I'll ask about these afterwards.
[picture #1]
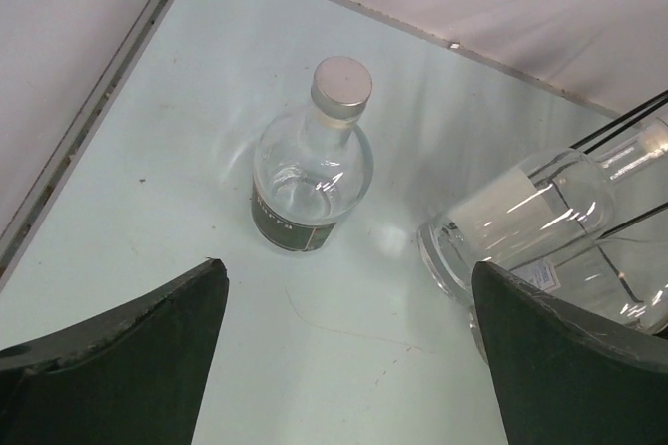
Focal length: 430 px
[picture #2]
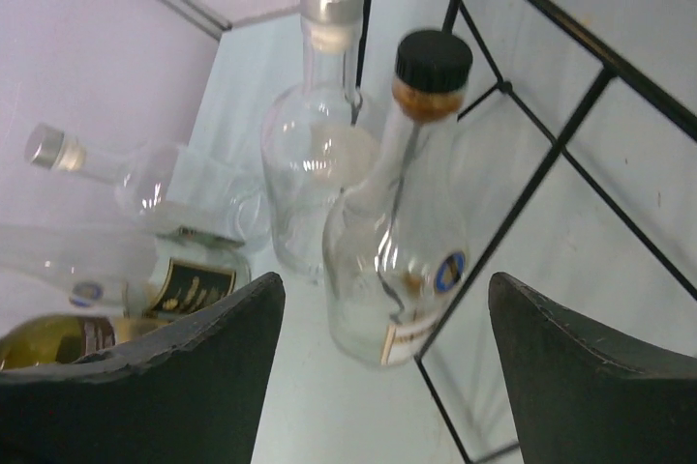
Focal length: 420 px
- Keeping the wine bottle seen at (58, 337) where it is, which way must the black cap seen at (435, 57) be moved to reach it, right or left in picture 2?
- left
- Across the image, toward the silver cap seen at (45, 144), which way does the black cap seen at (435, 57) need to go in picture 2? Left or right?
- left
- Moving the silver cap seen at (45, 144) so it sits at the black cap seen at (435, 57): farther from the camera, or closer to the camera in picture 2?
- closer
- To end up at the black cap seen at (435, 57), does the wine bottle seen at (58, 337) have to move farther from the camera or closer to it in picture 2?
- closer
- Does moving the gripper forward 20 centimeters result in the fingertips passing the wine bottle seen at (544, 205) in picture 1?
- yes
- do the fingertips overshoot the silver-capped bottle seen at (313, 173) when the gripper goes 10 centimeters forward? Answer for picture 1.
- no
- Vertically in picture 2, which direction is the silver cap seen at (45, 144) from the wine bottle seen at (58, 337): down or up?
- up
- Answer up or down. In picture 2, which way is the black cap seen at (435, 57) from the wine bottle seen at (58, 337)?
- up
